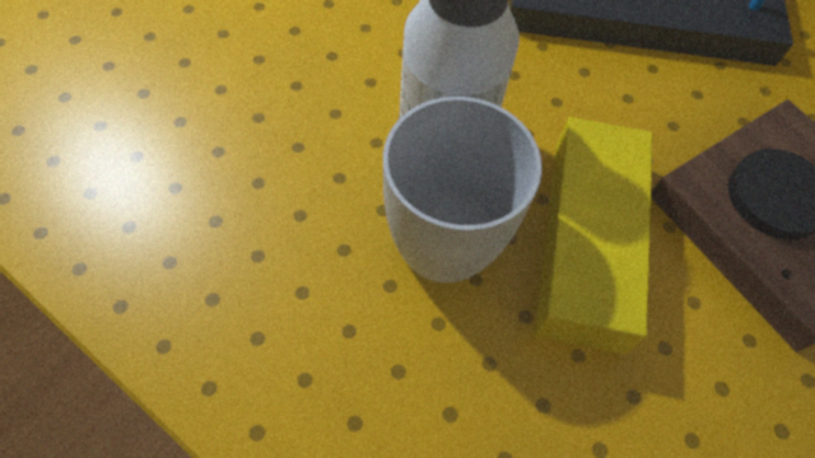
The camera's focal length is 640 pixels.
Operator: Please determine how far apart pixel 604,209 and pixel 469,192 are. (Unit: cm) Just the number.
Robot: 6
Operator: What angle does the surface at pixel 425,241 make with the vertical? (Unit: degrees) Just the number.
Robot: 2
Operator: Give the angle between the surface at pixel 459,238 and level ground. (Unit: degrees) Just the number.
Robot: 89
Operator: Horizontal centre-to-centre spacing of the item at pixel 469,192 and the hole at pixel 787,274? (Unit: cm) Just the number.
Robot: 15
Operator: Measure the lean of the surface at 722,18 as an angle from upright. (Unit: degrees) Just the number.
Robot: 90
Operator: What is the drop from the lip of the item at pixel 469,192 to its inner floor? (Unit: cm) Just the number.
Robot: 6
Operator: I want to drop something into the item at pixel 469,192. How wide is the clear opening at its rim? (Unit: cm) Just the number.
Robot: 5
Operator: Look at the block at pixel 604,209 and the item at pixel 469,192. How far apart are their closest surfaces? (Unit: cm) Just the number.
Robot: 2
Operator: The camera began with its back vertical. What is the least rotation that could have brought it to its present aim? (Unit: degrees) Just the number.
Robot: 62
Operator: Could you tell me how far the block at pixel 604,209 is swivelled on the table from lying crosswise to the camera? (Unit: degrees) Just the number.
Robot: 79
